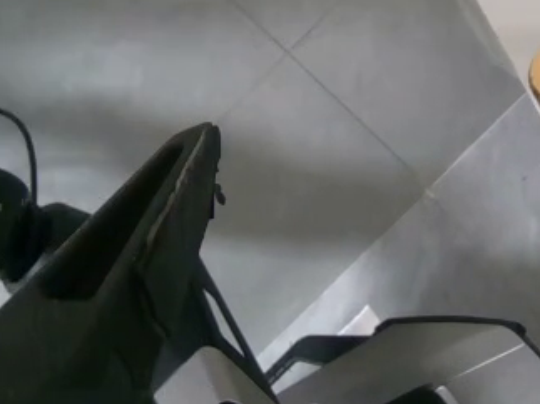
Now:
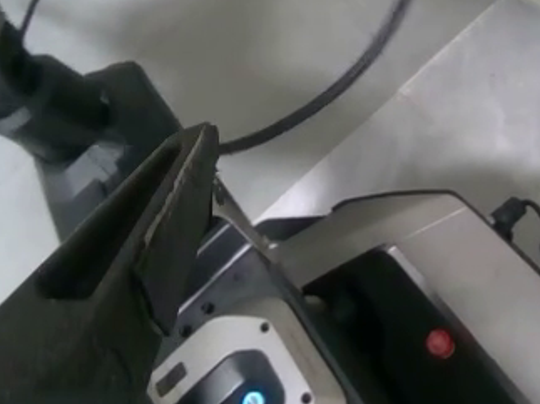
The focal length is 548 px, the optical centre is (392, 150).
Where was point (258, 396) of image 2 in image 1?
out of view
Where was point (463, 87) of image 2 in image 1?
[494, 191]
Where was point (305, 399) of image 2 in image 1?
out of view
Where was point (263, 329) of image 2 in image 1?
out of view
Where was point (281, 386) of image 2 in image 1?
out of view
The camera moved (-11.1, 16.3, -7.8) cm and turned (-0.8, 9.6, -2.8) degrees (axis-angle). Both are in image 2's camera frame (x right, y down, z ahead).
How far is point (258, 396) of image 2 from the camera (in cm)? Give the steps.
Same point in image 1: out of view, so can't triangulate
Estimated depth: about 46.2 cm
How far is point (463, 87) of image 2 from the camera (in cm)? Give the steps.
Same point in image 1: (494, 191)
Lens distortion: small
Corrected for the turn = (494, 191) rotated by (0.8, -9.6, 2.8) degrees = (399, 185)
Shift in y = 185 - 87 = 98 px
Pixels from centre = 185 - 150 = 35 px
Depth = (focal length * move down - pixels from centre * move ahead) / shift = (548 * 16.3 - 35 * (-7.8)) / 98 = (8932.4 - (-273)) / 98 = 9205.4 / 98 = 93.9 cm
